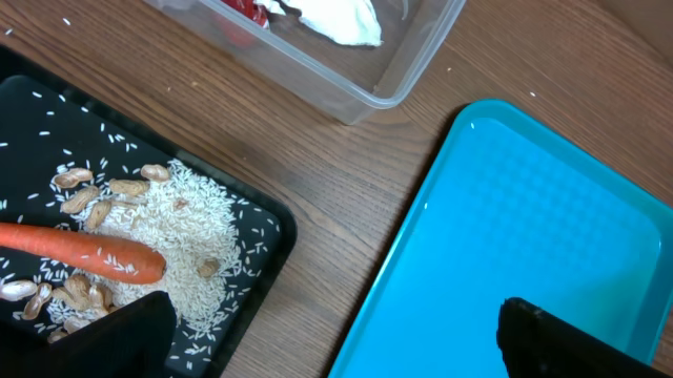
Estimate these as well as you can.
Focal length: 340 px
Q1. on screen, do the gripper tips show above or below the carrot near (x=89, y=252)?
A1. Below

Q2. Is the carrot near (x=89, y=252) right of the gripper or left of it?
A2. left

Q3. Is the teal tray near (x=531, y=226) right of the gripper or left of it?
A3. right

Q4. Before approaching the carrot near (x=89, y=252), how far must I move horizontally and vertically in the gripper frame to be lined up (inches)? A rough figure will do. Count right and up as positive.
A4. -7, -3

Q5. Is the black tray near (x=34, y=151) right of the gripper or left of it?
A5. left

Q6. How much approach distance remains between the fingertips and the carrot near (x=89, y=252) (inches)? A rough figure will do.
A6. 5

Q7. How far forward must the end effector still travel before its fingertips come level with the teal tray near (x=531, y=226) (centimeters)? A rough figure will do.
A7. 23

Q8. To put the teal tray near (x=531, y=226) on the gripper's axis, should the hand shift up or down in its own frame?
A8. down

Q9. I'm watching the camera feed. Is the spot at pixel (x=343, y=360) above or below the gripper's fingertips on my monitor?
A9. Below

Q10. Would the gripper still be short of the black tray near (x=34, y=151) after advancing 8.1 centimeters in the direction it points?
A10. Yes

